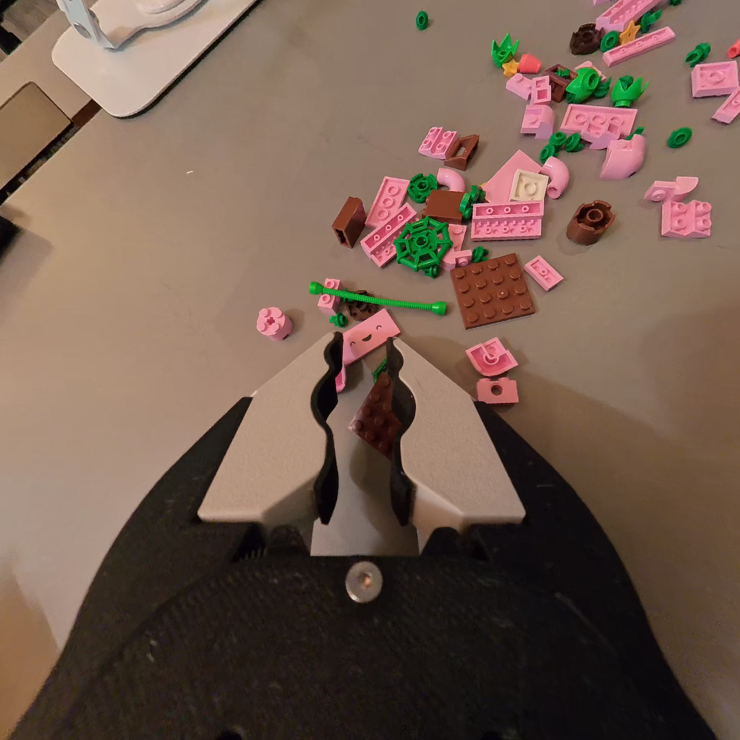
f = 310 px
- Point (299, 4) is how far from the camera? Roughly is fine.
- 0.24 m.
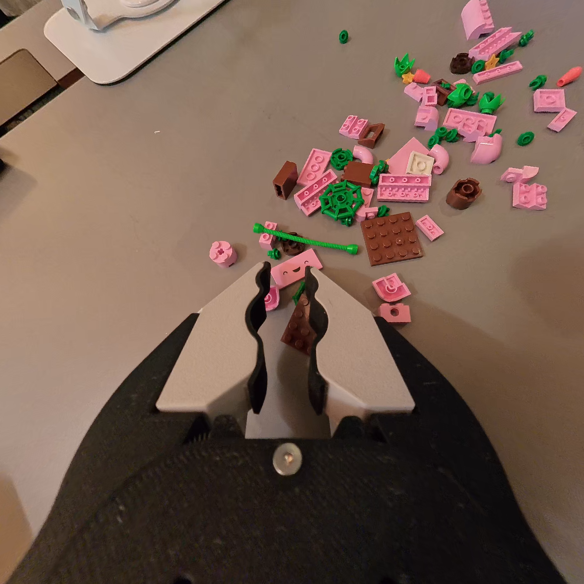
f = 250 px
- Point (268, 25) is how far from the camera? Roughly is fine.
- 0.24 m.
